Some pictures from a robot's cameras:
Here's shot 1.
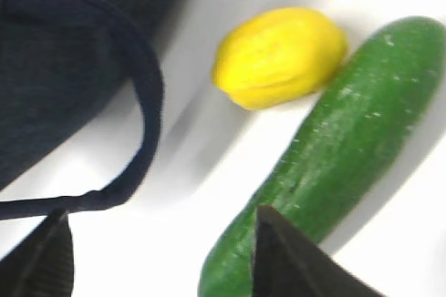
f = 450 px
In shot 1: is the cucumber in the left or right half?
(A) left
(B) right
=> (B) right
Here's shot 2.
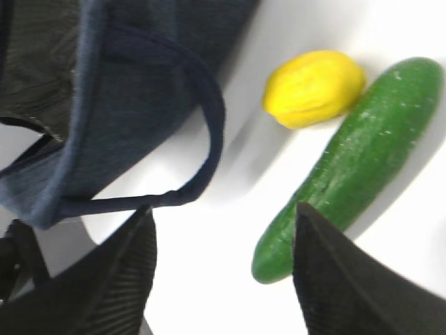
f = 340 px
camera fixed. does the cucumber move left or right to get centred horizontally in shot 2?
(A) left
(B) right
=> (A) left
